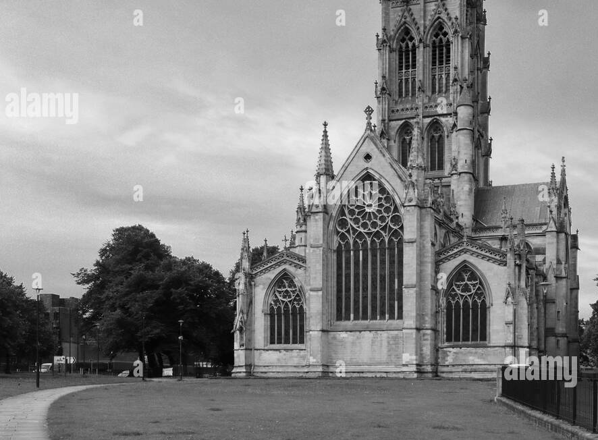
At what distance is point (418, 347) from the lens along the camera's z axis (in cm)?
5983

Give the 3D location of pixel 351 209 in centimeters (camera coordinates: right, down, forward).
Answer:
(400, -80, 6414)

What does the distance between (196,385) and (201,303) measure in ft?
86.7

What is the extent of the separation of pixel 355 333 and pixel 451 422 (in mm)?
38242

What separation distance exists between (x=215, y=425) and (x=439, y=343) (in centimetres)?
4082

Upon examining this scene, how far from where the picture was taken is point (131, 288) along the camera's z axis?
74803mm

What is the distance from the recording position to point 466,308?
199 feet

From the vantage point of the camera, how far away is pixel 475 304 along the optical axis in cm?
6048

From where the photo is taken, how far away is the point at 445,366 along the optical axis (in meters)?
60.3

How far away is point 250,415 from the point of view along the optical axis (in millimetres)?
26056

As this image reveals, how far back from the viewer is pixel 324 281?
207ft

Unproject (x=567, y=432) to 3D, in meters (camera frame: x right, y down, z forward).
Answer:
(6.73, 5.32, 20.71)

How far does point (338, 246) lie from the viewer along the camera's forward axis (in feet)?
211

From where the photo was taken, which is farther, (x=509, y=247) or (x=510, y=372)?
(x=509, y=247)

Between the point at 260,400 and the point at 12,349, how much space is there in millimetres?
31356

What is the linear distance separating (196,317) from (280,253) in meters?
14.1

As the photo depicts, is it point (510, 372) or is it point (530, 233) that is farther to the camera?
point (530, 233)

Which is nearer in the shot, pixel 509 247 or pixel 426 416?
pixel 426 416

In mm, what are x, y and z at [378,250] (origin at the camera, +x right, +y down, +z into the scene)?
(6050, 2323, 63324)

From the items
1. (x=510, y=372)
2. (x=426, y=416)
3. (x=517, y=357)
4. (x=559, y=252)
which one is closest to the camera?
(x=426, y=416)

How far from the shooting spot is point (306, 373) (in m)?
62.5

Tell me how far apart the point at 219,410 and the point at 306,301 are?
36.4m

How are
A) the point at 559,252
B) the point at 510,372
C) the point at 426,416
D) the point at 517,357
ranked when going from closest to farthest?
the point at 426,416
the point at 510,372
the point at 517,357
the point at 559,252
